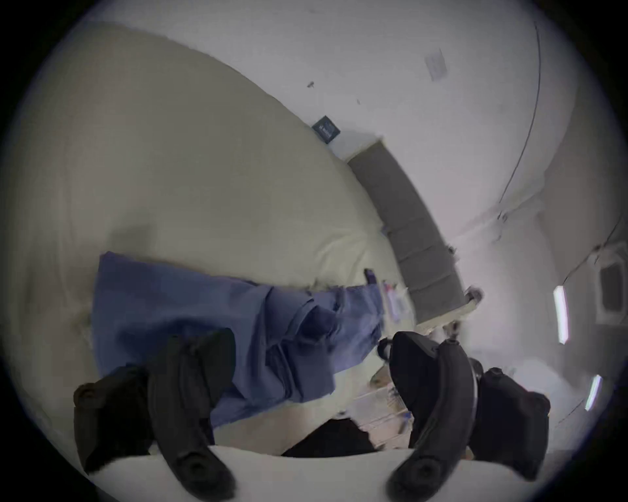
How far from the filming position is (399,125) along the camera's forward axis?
895mm

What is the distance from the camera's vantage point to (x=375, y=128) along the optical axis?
91.1 centimetres

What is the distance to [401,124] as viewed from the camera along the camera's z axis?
2.911 feet

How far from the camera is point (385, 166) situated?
0.943m

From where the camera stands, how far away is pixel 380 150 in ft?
3.102

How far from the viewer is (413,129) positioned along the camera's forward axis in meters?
0.915

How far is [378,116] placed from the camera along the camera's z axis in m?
0.845

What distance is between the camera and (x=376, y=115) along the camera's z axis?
33.06 inches

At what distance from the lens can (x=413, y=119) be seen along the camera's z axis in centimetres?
85.3
